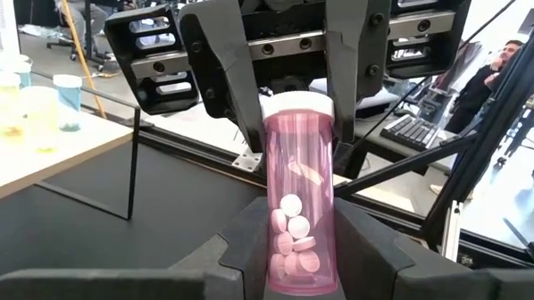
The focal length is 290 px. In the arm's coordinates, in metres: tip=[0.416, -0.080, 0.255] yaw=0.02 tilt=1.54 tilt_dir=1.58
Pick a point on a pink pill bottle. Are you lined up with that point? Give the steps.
Pink pill bottle: pixel (300, 193)
Where the gripper would land if lowered vertically: (295, 213)
Error right in the image ≈ -0.004 m
Error up in the image ≈ -0.011 m (measured parallel to the ground, though from here the point appears above the landing spot)
Image right, in the arm's axes = (cos(yaw), sin(yaw)) = (cos(0.02), sin(0.02)) = (1.000, 0.020)
Image up, in the arm's axes = (-sin(yaw), cos(yaw)) = (-0.020, 1.000)
Move = error right × image right + error up × image up = -0.004 × (1.000, 0.020) + (-0.011) × (-0.020, 1.000) = (-0.004, -0.011) m
Target = tip + move = (0.416, -0.080) + (-0.004, -0.011) = (0.412, -0.091) m
Length of the move = √((-0.004)² + (-0.011)²) = 0.012 m
Lined up (within 0.02 m)? 0.012 < 0.02, so yes
